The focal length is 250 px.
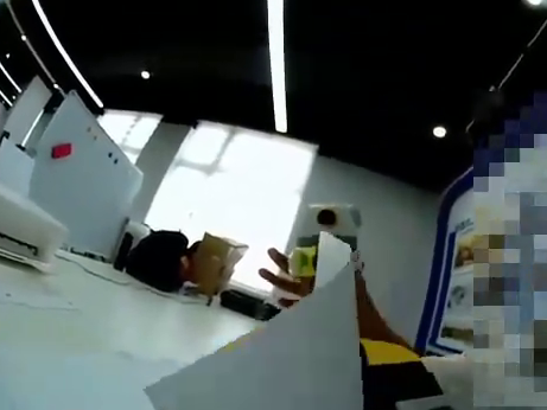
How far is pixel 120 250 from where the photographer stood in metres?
1.25

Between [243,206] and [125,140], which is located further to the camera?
[125,140]

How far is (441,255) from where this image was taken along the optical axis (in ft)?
6.66

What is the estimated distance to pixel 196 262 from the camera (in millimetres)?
1683

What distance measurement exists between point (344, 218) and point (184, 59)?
10.631ft

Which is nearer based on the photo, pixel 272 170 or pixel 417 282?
pixel 417 282

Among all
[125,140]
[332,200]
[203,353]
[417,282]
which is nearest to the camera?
[203,353]

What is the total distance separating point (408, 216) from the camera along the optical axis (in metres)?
2.57

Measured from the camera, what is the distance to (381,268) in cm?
232.1

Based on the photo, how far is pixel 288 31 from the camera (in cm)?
195.5

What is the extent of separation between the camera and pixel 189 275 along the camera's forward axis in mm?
1628

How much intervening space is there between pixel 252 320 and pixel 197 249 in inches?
26.56

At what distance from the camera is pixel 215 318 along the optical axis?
1076 millimetres

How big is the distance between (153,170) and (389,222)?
10.130 feet

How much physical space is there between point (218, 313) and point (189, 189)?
208.0 cm

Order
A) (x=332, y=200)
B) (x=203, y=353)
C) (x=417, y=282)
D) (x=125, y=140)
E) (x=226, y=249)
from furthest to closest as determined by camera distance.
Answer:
(x=125, y=140) → (x=332, y=200) → (x=417, y=282) → (x=226, y=249) → (x=203, y=353)

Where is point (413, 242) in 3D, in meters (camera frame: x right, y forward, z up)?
(1.526, 2.410, -0.396)

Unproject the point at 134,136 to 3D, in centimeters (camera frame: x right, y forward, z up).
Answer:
(-226.7, 347.4, 111.5)

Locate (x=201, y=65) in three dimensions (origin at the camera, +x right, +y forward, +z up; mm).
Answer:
(-966, 2695, 1739)

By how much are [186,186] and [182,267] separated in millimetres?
1717

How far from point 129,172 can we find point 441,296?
8.654 feet

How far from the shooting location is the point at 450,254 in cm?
188.4
